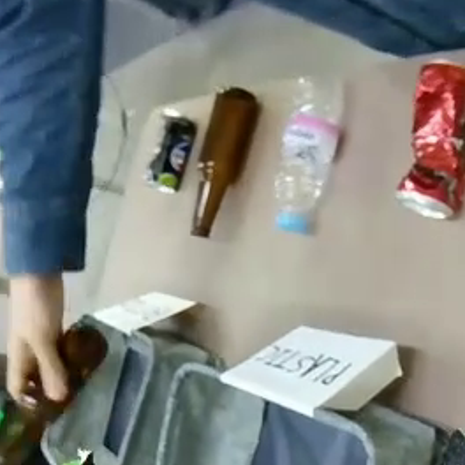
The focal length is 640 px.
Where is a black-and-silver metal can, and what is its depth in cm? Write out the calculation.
Pixel: (173, 152)
Edges: (160, 190), (182, 116)
Apparent size = sqrt((182 - 160)**2 + (190 - 116)**2) = 77 px
Actual size ~ 11.6 cm
Distance = focal length * actual size / apparent size = 640 * 11.6 / 77 = 96.4 cm
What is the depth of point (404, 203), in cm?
57.3
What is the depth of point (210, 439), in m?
0.67
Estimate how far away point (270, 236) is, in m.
0.72
